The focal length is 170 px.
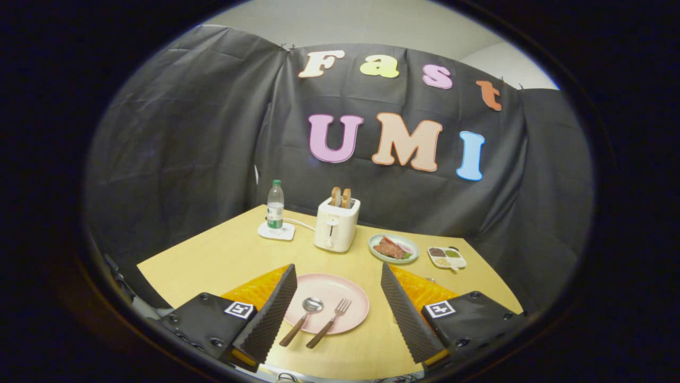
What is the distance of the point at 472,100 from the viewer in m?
0.689

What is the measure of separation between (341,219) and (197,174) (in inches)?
31.20

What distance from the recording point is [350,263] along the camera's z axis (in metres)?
0.517

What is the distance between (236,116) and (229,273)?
906mm

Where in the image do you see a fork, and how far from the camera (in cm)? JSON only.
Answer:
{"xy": [329, 322], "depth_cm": 26.1}

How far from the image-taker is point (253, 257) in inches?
17.66

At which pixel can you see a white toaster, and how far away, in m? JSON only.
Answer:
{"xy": [336, 224], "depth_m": 0.519}

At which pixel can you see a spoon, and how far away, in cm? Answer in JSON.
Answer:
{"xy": [303, 319], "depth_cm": 25.5}

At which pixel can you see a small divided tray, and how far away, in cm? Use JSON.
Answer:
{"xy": [447, 257], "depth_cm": 56.8}

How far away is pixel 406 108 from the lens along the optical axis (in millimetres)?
802

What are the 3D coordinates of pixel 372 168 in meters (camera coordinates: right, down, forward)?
(0.152, -0.181, 0.900)

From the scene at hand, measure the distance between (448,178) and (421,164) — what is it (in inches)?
7.13

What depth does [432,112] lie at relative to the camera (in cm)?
77.4

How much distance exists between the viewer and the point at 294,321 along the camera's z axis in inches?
9.99

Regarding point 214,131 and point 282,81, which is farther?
point 282,81

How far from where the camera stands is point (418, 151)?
2.739 feet

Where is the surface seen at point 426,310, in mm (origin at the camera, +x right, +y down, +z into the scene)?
(43, 67, 65)

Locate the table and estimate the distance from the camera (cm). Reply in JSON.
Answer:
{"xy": [212, 260], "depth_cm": 37.0}

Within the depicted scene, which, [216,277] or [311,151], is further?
[311,151]

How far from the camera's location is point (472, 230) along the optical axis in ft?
2.676

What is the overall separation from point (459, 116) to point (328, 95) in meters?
0.799

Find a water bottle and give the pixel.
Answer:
[275,207]
